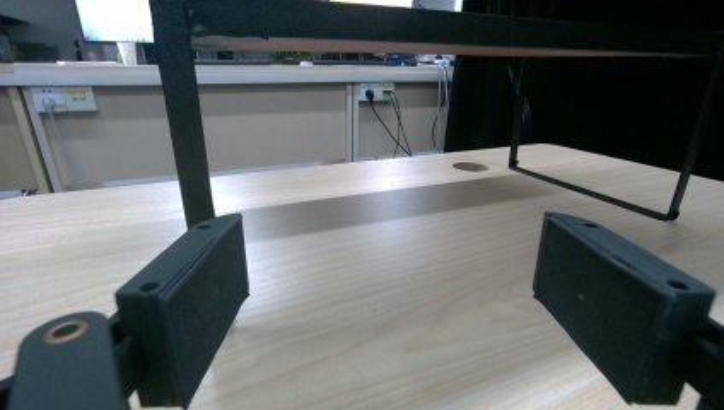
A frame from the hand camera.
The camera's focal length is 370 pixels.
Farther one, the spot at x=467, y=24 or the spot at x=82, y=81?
the spot at x=82, y=81
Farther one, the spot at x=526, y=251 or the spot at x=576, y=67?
the spot at x=576, y=67
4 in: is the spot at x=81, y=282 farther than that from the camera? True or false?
true
